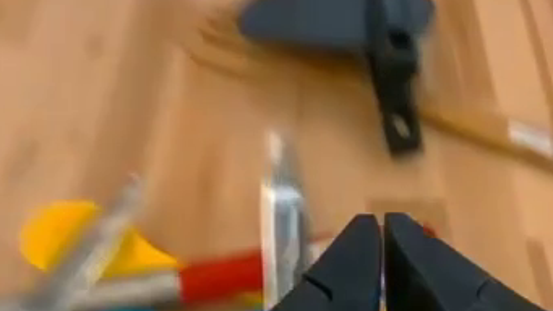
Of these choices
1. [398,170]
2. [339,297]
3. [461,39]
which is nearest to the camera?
[339,297]

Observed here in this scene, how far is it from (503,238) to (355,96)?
0.424ft

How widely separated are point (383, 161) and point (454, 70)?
0.301ft

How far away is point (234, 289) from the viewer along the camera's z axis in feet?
0.857

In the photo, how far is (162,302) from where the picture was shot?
264mm

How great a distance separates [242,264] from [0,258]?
138 mm

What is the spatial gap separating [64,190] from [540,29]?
1.122 ft

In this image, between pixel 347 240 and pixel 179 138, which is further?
pixel 179 138

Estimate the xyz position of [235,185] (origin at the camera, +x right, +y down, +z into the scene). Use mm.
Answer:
(-23, 18, 317)

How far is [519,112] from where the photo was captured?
0.332 metres

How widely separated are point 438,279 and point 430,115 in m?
0.270

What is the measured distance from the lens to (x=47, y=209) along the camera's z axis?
301mm

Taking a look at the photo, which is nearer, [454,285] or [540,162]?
[454,285]

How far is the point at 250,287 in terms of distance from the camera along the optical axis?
0.261 metres

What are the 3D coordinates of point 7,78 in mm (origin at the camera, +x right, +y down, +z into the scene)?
(-178, -52, 371)

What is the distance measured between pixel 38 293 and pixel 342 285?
0.239 meters

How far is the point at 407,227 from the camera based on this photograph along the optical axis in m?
0.094

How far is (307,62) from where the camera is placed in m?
0.363

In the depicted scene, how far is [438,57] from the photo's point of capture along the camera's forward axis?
360 millimetres

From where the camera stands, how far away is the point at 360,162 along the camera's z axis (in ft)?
1.046

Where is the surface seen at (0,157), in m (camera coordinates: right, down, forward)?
(-0.166, 0.001, 0.338)

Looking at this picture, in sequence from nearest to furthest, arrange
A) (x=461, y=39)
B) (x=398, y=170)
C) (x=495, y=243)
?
1. (x=495, y=243)
2. (x=398, y=170)
3. (x=461, y=39)
